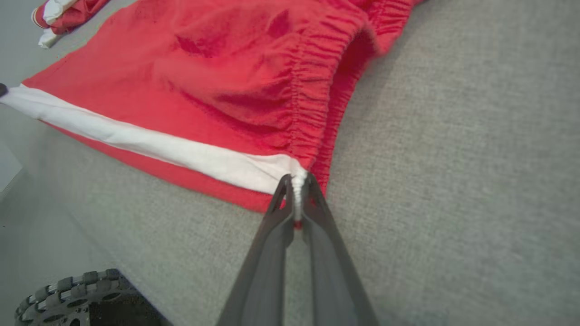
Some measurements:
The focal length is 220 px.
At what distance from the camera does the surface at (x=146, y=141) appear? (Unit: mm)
148

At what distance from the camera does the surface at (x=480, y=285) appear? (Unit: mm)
76

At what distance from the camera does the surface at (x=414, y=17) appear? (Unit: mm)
134

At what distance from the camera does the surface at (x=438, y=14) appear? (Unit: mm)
131

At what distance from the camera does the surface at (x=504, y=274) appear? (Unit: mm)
75

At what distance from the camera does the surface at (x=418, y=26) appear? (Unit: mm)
130

